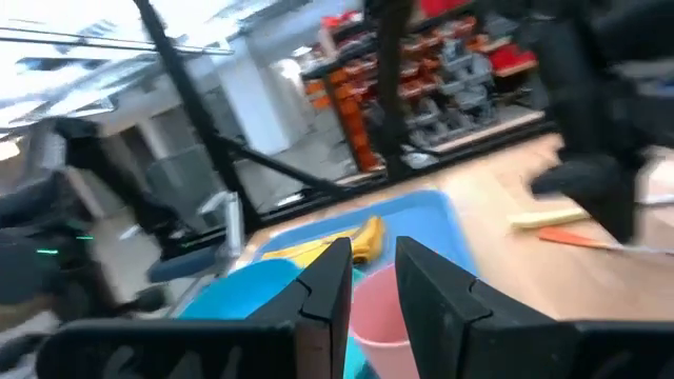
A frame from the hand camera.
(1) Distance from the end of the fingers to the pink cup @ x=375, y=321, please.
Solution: 14.5 centimeters
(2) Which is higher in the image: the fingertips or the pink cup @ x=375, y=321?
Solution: the fingertips
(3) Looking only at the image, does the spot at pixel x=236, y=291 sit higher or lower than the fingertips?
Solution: lower
